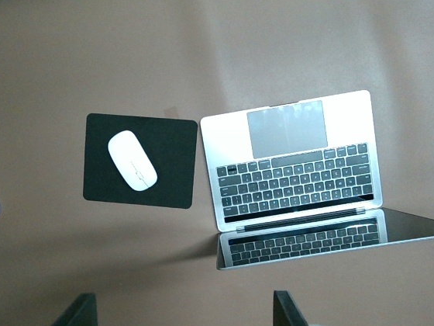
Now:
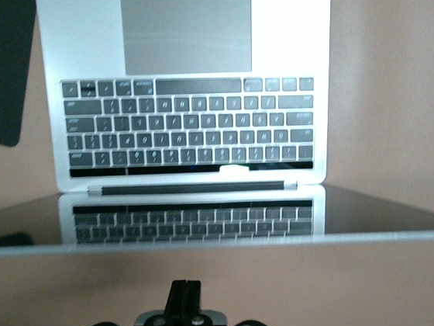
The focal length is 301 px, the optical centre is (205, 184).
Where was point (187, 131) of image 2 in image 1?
[293, 186]
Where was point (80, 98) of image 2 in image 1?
[227, 175]
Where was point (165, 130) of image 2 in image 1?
[279, 187]
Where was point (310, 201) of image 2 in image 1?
[375, 219]
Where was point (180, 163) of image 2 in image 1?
[290, 206]
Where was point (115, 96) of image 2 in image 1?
[248, 172]
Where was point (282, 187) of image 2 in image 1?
[355, 213]
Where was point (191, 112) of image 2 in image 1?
[294, 175]
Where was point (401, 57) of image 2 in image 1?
[420, 123]
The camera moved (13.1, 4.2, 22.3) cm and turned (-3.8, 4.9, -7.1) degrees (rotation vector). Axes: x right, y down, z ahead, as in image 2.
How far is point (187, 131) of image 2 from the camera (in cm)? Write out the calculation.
Match in image 1: (293, 186)
Lens distortion: small
Without the rotation = (293, 186) rotated by (3.8, -4.9, 7.1) degrees = (266, 175)
Parallax in x = 266 - 187 = 79 px
Pixels from centre = 266 - 205 = 61 px
Depth = (focal length · move right - pixels from centre · move ahead) / parallax = (301 · 13.1 - 61 · 22.3) / 79 = (3943.1 - 1360.3) / 79 = 2582.8 / 79 = 32.7 cm
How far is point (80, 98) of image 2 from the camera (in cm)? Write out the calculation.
Match in image 1: (227, 175)
Lens distortion: small
Without the rotation = (227, 175) rotated by (3.8, -4.9, 7.1) degrees = (203, 156)
Parallax in x = 203 - 80 = 123 px
Pixels from centre = 203 - 205 = -2 px
Depth = (focal length · move right - pixels from centre · move ahead) / parallax = (301 · 13.1 - (-2) · 22.3) / 123 = (3943.1 - (-44.6)) / 123 = 3987.7 / 123 = 32.4 cm
